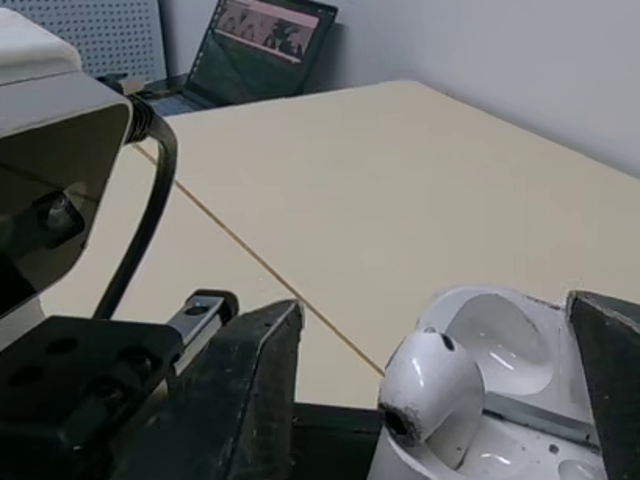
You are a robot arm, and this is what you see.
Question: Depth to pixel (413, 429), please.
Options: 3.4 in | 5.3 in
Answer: 3.4 in

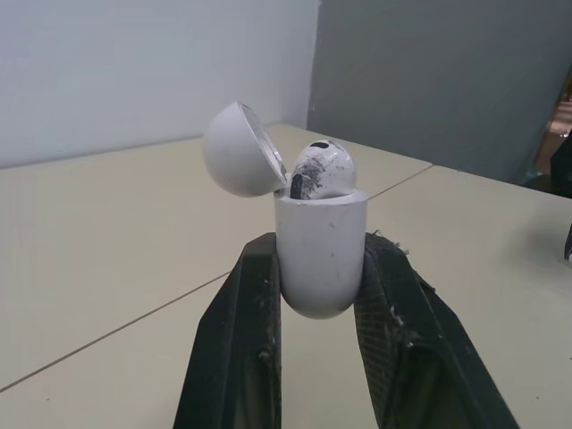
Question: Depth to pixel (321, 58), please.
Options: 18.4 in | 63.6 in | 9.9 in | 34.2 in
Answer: 34.2 in

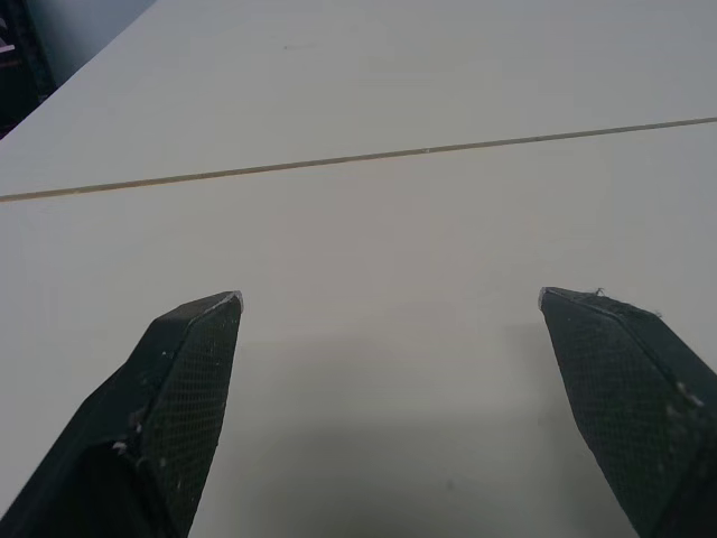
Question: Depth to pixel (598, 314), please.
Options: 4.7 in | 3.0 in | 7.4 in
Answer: 3.0 in

